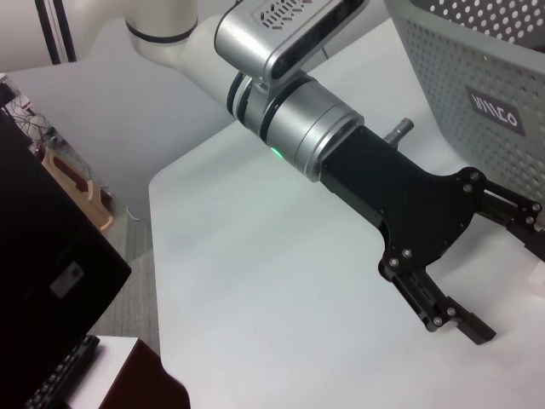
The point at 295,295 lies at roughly forty-four centimetres from the camera.
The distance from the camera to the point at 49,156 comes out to two hundred forty-seven centimetres.
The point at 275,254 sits fifty centimetres from the camera.
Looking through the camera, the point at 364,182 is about thirty-three centimetres away.
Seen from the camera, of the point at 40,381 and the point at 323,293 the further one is the point at 40,381.
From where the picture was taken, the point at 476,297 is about thirty-five centimetres away.
